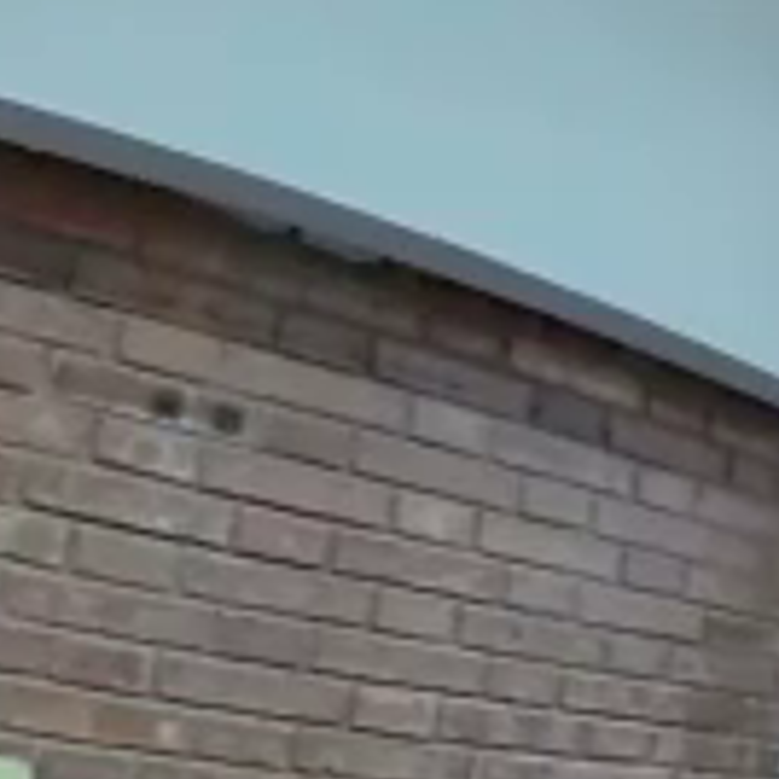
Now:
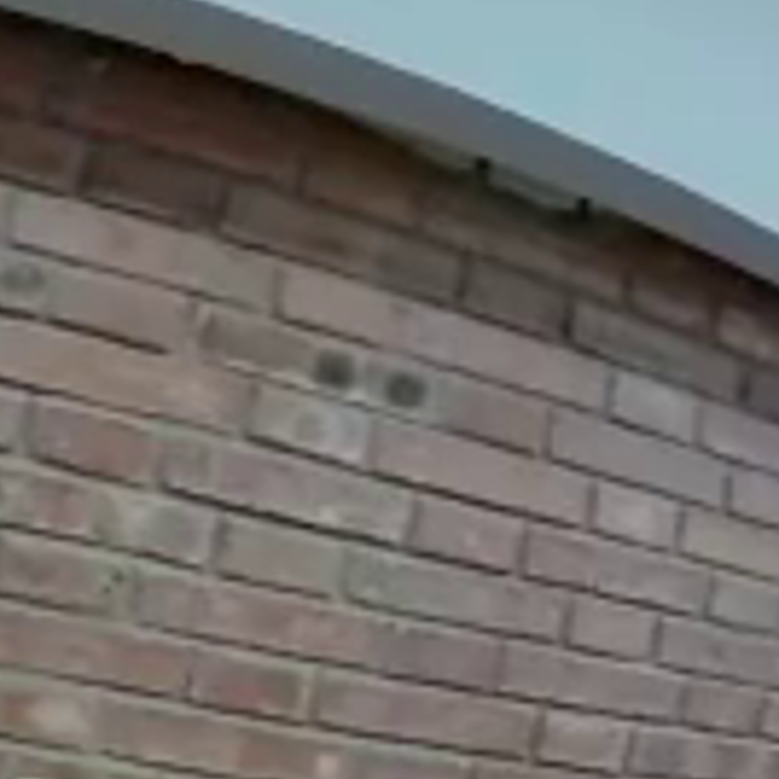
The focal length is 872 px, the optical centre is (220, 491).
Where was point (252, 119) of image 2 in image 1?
[97, 196]
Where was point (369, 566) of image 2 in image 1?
[199, 565]
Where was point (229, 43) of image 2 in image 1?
[70, 140]
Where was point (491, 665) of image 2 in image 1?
[307, 646]
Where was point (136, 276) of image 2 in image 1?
[2, 329]
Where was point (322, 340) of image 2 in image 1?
[157, 378]
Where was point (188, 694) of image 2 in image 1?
[50, 672]
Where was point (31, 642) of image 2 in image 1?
out of view
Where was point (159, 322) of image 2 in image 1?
[21, 367]
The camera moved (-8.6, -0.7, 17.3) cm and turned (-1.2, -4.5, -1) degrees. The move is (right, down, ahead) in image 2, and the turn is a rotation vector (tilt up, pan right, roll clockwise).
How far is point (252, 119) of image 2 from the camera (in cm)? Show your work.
Match in image 1: (97, 196)
Lens distortion: too large to triangulate
Depth by eye ≈ 77.6 cm
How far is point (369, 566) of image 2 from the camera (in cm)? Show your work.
Match in image 1: (199, 565)
Lens distortion: small
Corrected for the turn = (199, 565) rotated by (1.2, 4.5, 1) degrees = (266, 547)
Parallax in x = 266 − 369 = -103 px
Pixels from centre = 266 − 220 = 46 px
Depth = (focal length × move right − pixels from centre × move ahead) / parallax = (872 × (-8.6) − 46 × 17.3) / (-103) = (-7499.2 − 795.8) / (-103) = -8295 / (-103) = 80.5 cm
